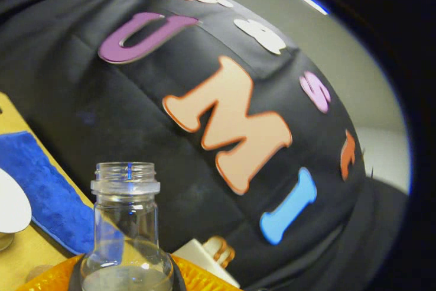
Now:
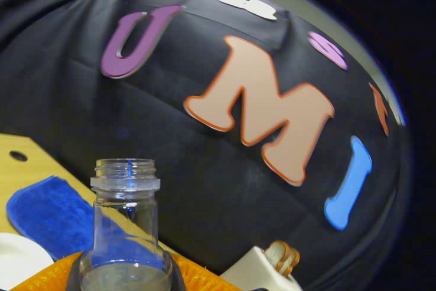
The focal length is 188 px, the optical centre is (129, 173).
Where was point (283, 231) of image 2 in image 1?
[221, 230]
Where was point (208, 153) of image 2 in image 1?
[169, 146]
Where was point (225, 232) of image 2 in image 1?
[168, 220]
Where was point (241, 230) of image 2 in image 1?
[184, 220]
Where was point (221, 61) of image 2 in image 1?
[208, 74]
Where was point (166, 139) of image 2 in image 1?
[136, 126]
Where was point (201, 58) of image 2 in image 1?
[192, 67]
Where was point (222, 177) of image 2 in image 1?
[176, 170]
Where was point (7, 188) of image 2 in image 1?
out of view
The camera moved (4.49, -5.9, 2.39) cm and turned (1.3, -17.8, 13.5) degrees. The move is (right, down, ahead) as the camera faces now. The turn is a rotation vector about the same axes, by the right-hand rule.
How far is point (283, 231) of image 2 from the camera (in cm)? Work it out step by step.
In image 1: (221, 230)
Lens distortion: too large to triangulate
Estimated depth ≈ 36.1 cm
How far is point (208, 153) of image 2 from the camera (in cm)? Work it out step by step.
In image 1: (169, 146)
Lens distortion: too large to triangulate
Estimated depth ≈ 42.2 cm
